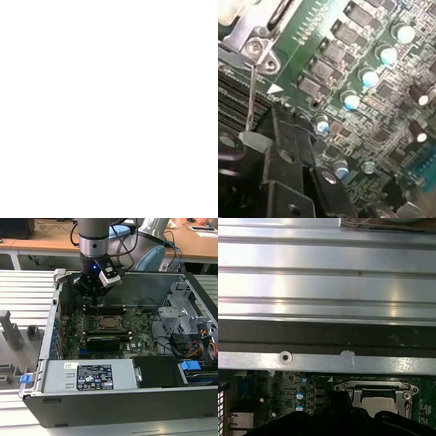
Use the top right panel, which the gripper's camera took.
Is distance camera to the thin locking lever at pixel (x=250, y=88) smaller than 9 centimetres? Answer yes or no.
no
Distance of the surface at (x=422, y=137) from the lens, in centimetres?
Estimated at 22.0 centimetres.
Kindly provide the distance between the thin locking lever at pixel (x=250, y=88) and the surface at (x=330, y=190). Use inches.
About 4.0 inches apart.
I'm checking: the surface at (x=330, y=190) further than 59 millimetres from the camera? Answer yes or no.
yes
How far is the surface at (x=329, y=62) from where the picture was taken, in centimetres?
The camera is 20.5 centimetres from the surface at (x=329, y=62).
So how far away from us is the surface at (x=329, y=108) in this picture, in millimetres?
218 millimetres.
